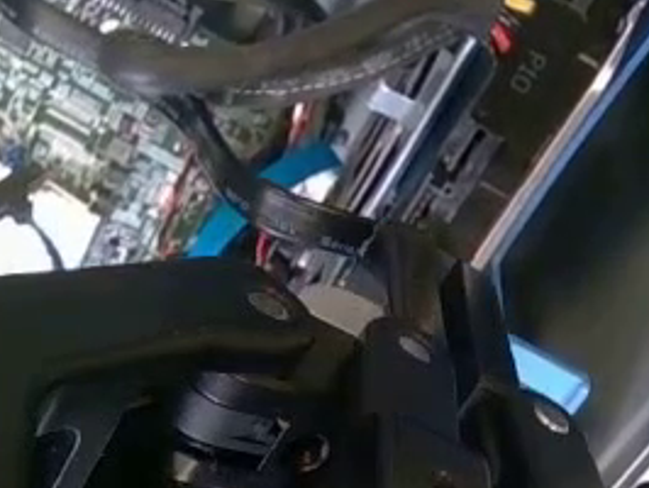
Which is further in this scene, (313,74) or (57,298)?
(313,74)

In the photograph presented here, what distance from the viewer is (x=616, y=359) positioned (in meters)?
0.214

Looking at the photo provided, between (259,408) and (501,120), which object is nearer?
(259,408)

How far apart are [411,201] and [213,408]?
0.259ft

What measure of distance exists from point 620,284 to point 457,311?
3.88 inches

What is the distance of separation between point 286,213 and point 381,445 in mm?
80

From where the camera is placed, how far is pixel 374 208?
18.7cm

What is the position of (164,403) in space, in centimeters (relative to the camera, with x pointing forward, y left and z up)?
(10.9, 1.8, -1.8)

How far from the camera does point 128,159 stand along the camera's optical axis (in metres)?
0.319

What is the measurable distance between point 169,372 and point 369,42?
3.39 inches

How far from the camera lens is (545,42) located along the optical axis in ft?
0.524

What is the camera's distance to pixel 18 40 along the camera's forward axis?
0.311 m

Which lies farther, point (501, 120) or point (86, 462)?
point (501, 120)

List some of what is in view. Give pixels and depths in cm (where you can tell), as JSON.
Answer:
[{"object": "connector", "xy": [520, 23], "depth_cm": 15.8}, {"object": "flat black disk wire", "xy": [267, 67]}]

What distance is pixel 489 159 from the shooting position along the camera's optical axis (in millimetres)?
172

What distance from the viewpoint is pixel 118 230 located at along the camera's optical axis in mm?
330

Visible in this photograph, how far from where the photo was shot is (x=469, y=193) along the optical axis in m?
0.175

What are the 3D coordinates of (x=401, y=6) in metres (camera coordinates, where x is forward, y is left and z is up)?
(0.166, -0.013, 0.040)
